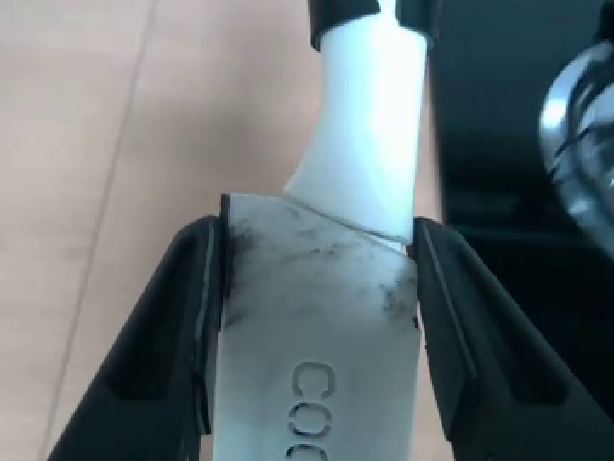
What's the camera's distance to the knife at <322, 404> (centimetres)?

12.4

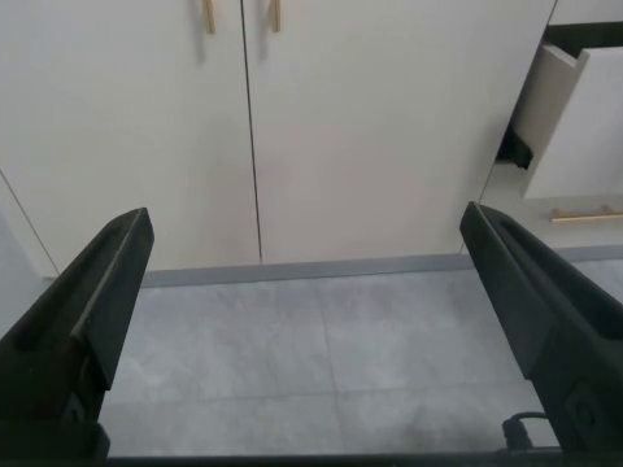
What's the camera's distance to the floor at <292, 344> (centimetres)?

90.3

